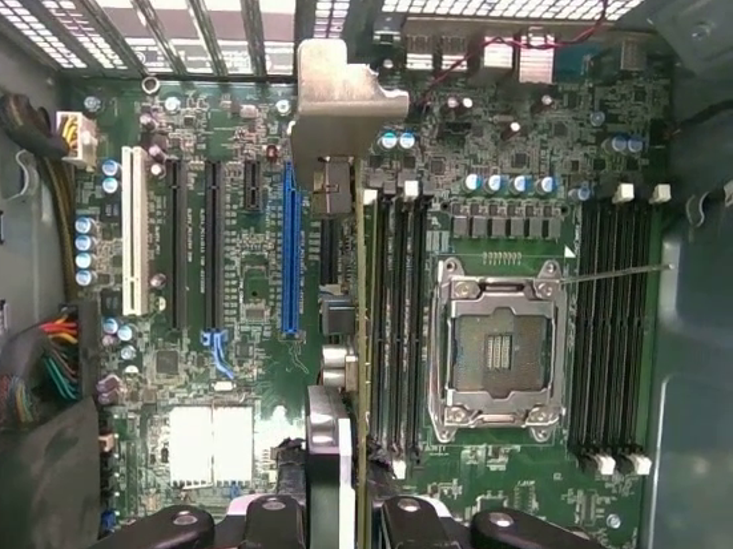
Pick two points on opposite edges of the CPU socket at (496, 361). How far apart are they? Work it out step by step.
Real span ≈ 8.3 cm
Edge pixels: (495, 426), (499, 277)
Span in the image = √((499 − 495)² + (426 − 277)²) = 149 px
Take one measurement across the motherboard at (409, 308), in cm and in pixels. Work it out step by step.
Real span ≈ 30.4 cm
Edge pixels: (103, 313), (652, 305)
Span in the image = √((652 − 103)² + (313 − 305)²) = 549 px
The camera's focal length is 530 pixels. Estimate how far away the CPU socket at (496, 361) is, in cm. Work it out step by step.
Depth = focal length × real span ÷ span in the image = 530 × 8.3 ÷ 149 = 29.5 cm
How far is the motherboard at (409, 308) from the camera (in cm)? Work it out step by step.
Depth = focal length × real span ÷ span in the image = 530 × 30.4 ÷ 549 = 29.3 cm
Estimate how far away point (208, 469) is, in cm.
28.8
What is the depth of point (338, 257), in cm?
28.2
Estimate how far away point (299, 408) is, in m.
0.290
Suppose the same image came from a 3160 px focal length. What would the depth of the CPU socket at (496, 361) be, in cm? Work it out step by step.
Depth = focal length × real span ÷ span in the image = 3160 × 8.3 ÷ 149 = 176.0 cm
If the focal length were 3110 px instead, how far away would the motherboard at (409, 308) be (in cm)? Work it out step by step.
Depth = focal length × real span ÷ span in the image = 3110 × 30.4 ÷ 549 = 172.2 cm
